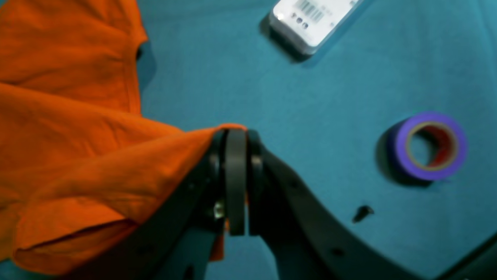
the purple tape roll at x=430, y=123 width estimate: 5.6 cm
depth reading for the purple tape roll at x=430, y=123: 18.4 cm
